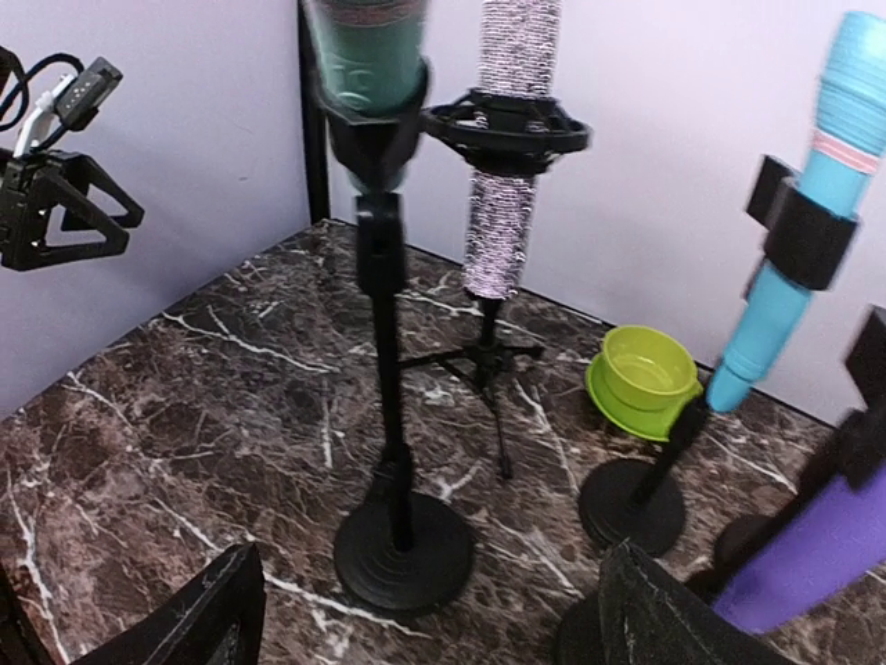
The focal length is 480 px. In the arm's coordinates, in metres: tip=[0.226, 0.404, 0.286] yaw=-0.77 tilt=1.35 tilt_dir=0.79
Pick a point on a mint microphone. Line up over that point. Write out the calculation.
Mint microphone: at (363, 56)
Going straight down, the gripper lands: below the picture
Error right in the picture ≈ -0.023 m
Error up in the picture ≈ 0.096 m
Picture right, in the arm's axes = (cos(yaw), sin(yaw)) = (cos(-0.77), sin(-0.77)) = (0.718, -0.696)
Picture up, in the arm's axes = (-sin(yaw), cos(yaw)) = (0.696, 0.718)
Move = error right × picture right + error up × picture up = -0.023 × (0.718, -0.696) + 0.096 × (0.696, 0.718) = (0.050, 0.085) m
Goal = tip + move = (0.226, 0.404) + (0.050, 0.085) = (0.276, 0.489) m
Distance to move = √(0.050² + 0.085²) = 0.099 m
Lined up to begin with (within 0.02 m)? 0.099 ≥ 0.02, so no
